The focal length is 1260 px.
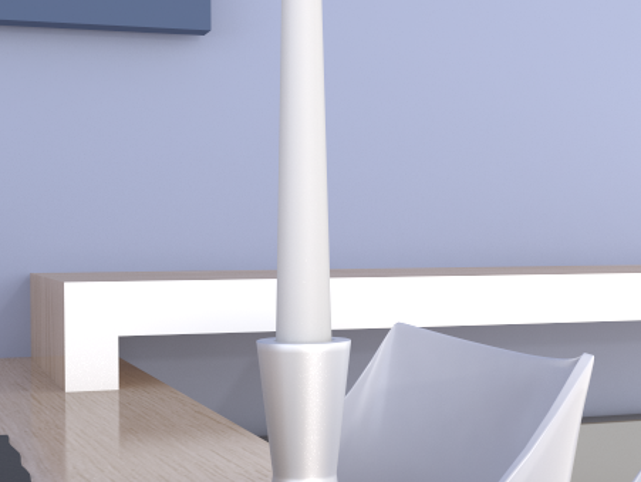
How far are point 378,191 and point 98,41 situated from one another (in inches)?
19.3

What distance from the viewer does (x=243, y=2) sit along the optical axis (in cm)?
195

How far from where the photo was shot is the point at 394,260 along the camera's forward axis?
2019 mm

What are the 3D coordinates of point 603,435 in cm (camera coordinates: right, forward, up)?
(46, 204, -32)

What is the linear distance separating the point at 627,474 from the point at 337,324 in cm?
79

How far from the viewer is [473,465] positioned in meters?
1.28

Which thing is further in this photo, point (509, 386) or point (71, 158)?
point (71, 158)

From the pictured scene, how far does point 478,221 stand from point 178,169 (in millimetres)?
502

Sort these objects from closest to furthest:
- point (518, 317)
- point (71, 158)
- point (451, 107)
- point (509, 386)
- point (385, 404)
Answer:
point (509, 386) < point (385, 404) < point (518, 317) < point (71, 158) < point (451, 107)

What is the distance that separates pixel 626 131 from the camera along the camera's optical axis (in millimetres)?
2146

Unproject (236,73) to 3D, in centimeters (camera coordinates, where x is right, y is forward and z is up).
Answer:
(-13, 194, 26)

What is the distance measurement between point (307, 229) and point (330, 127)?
146cm

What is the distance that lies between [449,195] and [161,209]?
47 cm

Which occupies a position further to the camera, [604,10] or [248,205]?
[604,10]

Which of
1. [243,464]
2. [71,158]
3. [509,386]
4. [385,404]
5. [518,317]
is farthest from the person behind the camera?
[71,158]

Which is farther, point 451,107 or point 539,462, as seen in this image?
point 451,107

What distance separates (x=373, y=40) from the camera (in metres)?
2.01

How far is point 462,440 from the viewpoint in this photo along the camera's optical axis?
4.30 ft

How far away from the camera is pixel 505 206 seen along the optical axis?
2.08 metres

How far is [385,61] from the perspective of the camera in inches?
79.4

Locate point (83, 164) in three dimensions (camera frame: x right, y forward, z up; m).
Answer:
(-0.35, 1.87, 0.11)

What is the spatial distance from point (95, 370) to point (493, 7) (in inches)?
39.2

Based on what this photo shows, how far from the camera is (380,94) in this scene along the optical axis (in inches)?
79.2
